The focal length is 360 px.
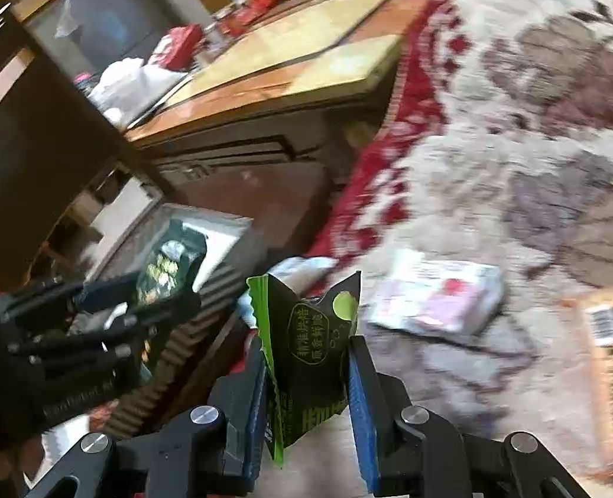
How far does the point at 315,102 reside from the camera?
571mm

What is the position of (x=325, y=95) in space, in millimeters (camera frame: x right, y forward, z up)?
(29, 535, 241)

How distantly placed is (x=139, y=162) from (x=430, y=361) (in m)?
0.571

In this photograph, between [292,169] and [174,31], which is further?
[174,31]

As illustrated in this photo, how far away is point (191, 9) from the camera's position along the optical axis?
2390 millimetres

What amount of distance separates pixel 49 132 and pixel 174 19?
2739 millimetres

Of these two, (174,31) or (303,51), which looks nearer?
(303,51)

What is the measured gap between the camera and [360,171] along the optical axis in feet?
1.274

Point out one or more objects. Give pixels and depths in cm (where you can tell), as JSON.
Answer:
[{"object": "striped-sided box", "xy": [192, 324]}, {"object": "crumpled green-and-black snack packet", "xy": [311, 354], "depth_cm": 10.8}, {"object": "white-pink packet", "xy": [435, 298], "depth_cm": 21.4}]

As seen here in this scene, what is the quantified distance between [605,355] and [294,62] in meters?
0.722

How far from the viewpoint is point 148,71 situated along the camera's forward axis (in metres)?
1.311

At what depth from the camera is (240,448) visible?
68mm

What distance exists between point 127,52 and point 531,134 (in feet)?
9.874

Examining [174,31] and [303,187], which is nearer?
[303,187]

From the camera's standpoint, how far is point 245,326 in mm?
314

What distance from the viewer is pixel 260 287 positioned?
0.100 metres

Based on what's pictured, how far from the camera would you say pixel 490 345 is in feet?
0.638

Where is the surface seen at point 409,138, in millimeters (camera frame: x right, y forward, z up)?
(109, 365, 118)
